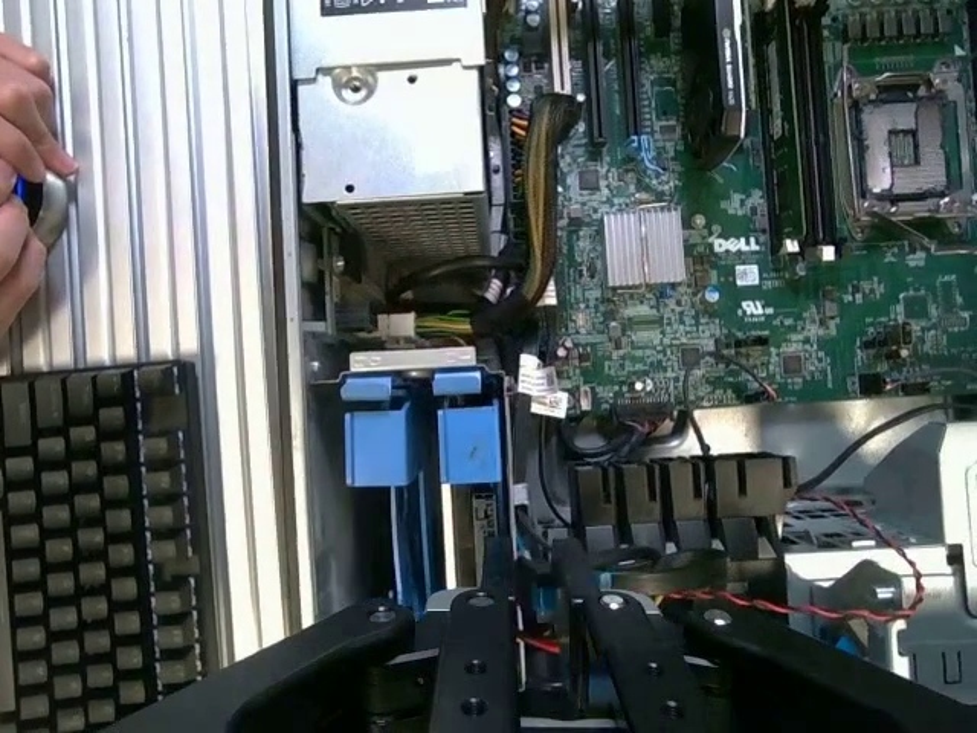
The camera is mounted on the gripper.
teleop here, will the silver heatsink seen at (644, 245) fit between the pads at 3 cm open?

No.

